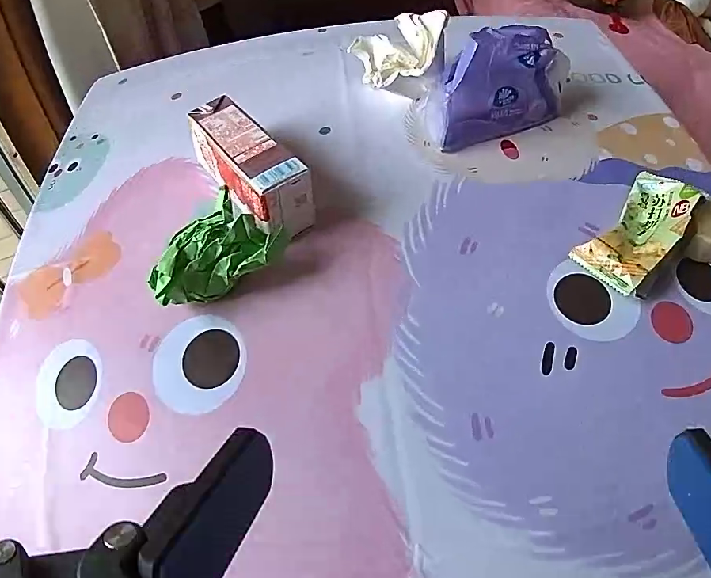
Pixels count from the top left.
| estimated depth of the spot at (141, 386) (inches) | 12 |
| lens-to-spot at (568, 295) distance (inches) | 12 |
| Euclidean distance the spot at (568, 295) to the spot at (490, 198) (inches) | 4 |
